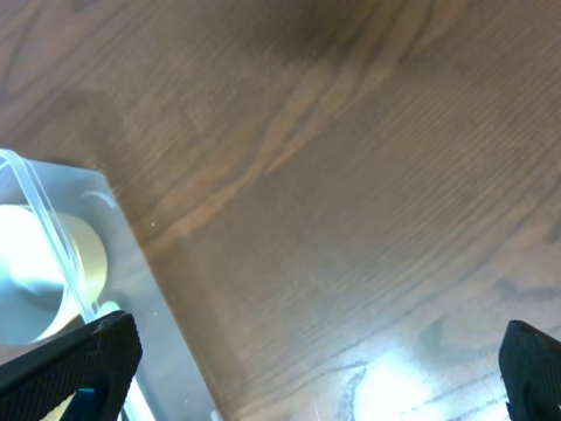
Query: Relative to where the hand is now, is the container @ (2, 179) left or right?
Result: Left
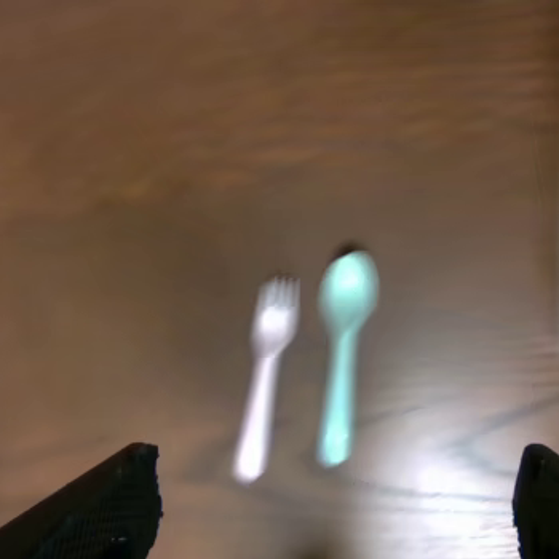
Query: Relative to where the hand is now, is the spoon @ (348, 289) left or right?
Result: Right
